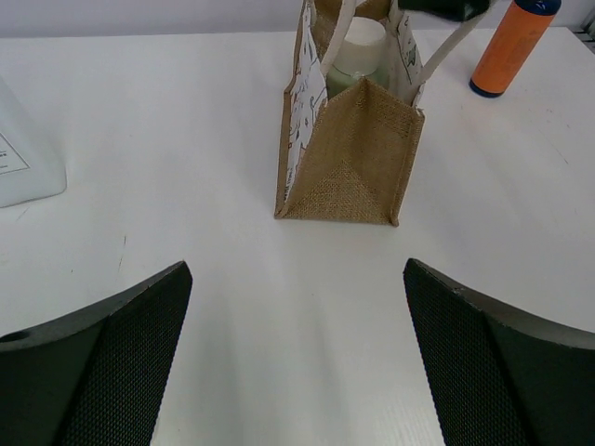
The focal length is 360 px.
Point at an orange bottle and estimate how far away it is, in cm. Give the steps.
Location: (527, 19)
Edges: (495, 32), (529, 52)
Apparent size = √((529 − 495)² + (52 − 32)²) = 39 px
True size ≈ 5.3 cm
Depth = focal length × true size / apparent size = 360 × 5.3 / 39 = 48.9 cm
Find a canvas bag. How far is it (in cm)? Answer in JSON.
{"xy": [348, 148], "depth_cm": 33.5}
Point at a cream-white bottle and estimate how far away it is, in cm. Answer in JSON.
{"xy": [32, 167], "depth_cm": 35.6}
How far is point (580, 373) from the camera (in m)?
0.056
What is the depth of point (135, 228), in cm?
38.1
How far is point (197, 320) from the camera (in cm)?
33.4
